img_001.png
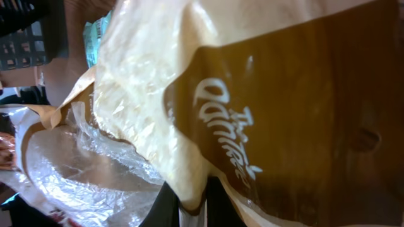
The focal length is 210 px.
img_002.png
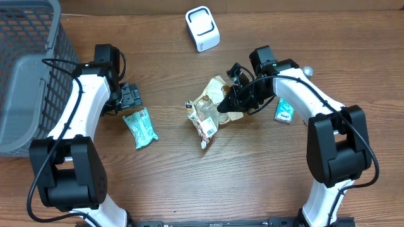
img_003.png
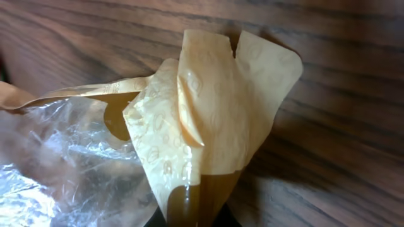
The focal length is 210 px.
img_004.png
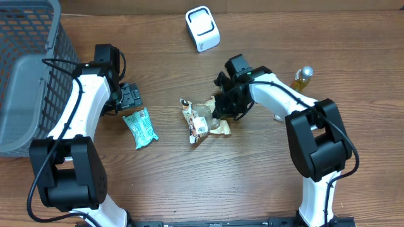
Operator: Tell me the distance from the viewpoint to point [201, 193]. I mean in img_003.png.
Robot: approximately 6.6 cm
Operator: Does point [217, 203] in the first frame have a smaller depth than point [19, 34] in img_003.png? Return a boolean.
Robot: true
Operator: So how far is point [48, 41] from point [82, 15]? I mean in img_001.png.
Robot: approximately 13.1 cm
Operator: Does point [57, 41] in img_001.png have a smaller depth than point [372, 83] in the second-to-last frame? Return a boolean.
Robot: false
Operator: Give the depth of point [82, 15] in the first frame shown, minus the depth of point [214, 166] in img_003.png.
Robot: 28.4 cm
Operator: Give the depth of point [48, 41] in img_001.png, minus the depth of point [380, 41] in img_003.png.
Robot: 35.8 cm
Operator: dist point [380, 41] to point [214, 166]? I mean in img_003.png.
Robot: approximately 6.4 cm
